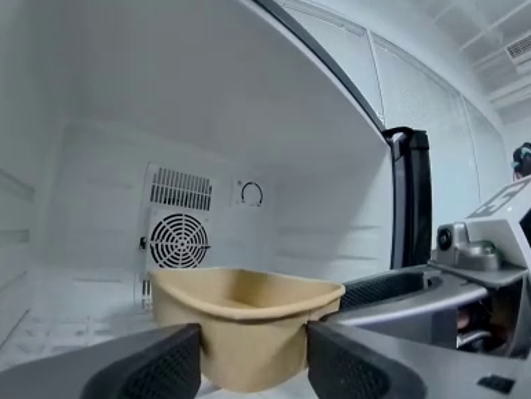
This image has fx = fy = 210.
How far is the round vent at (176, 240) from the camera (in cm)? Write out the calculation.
True size ≈ 7.8 cm
Opposite edges: (150, 240), (207, 240)
Size in pixels = 207 − 150 = 57 px
Distance from the camera = focal length × true size / size in pixels = 210 × 7.8 / 57 = 28.7 cm
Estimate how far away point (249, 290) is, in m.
0.171
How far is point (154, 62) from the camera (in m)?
0.121
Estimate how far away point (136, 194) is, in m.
0.240
